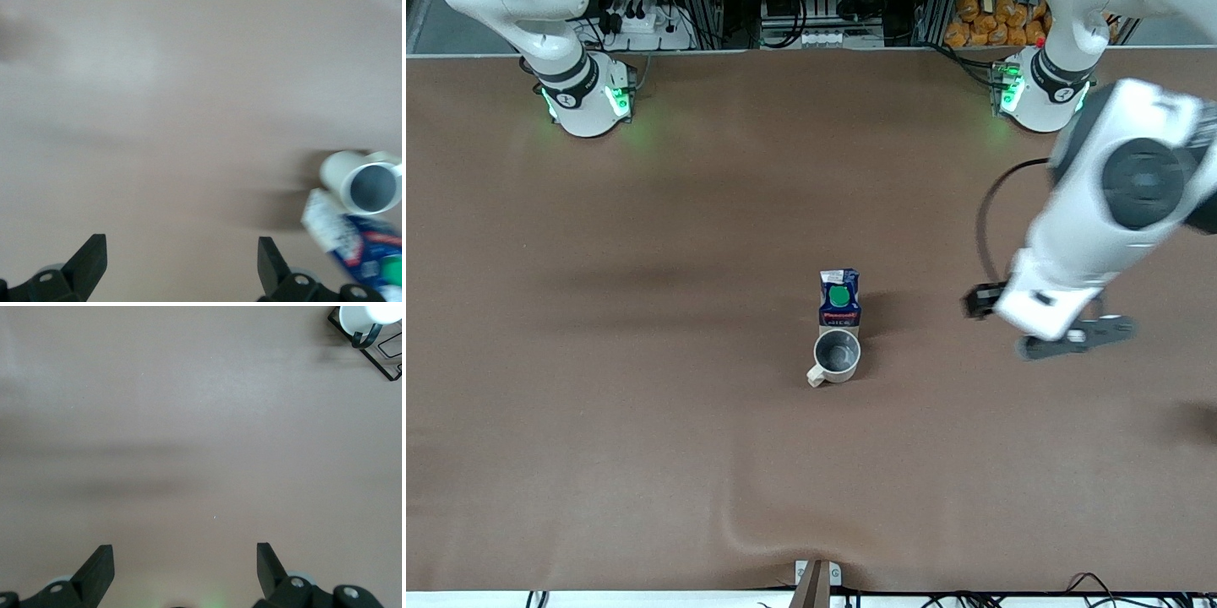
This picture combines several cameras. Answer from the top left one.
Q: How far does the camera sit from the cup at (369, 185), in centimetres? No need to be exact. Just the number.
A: 44
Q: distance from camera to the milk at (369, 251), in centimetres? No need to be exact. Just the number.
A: 33
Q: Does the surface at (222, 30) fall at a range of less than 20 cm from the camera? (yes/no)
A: no
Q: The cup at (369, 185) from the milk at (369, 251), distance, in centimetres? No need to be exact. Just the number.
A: 15
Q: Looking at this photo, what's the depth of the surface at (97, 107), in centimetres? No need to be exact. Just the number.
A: 48
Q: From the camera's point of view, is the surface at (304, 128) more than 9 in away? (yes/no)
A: yes
